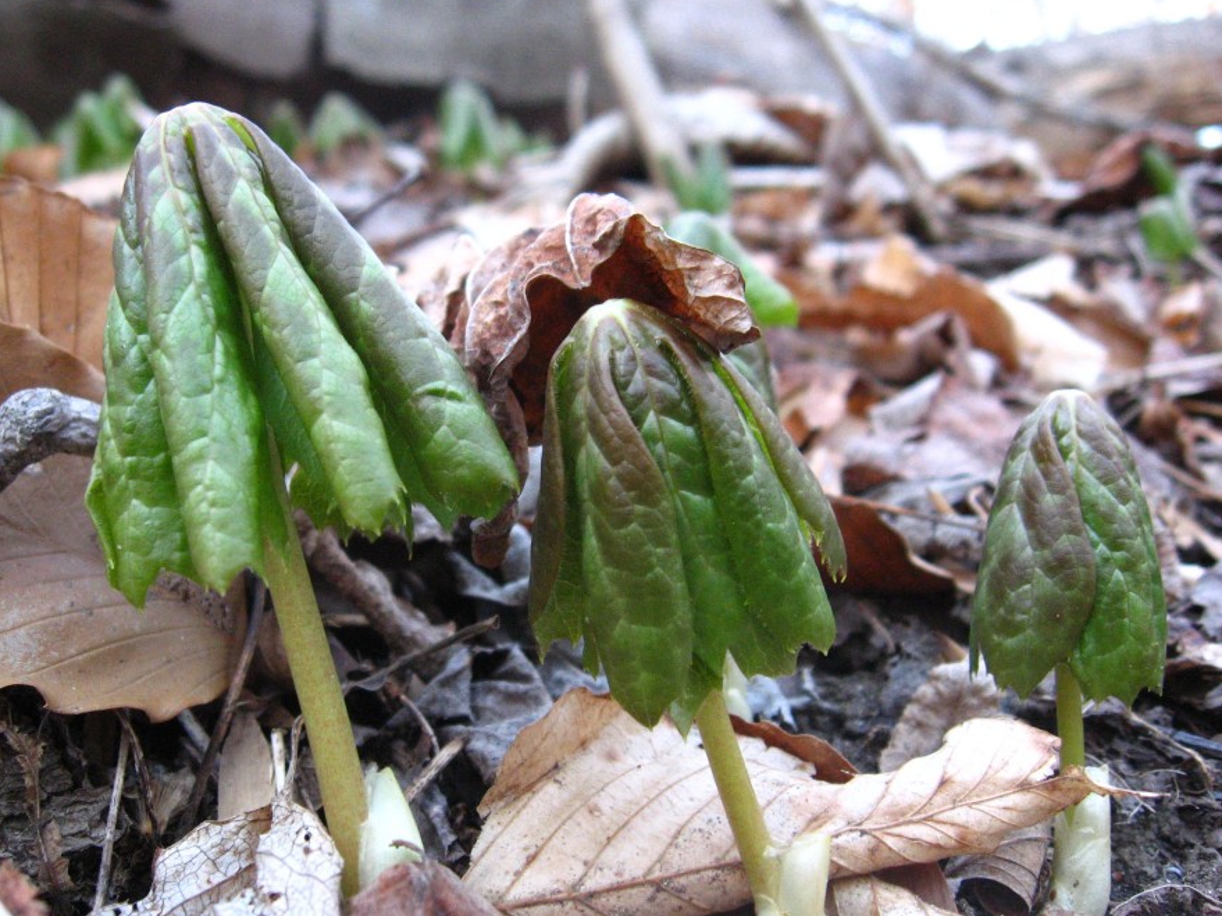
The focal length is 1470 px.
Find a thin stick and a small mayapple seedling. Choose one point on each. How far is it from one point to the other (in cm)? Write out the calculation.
Thin stick: pixel (111, 823), depth ≈ 21.8 cm
Small mayapple seedling: pixel (1073, 599), depth ≈ 21.0 cm
Difference in the image plane ≈ 14.3 cm
Depth difference = 21.8 - 21.0 = 0.8 cm
Total distance = sqrt(difference in the image plane^2 + depth difference^2) = sqrt(14.3^2 + 0.8^2) = 14.3 cm
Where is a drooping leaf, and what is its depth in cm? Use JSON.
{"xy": [676, 838], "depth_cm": 21.6}
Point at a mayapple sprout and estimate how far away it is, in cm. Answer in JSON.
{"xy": [269, 401], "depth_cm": 19.7}
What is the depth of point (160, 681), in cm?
23.0
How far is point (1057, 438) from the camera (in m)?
0.22
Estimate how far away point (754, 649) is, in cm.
19.3
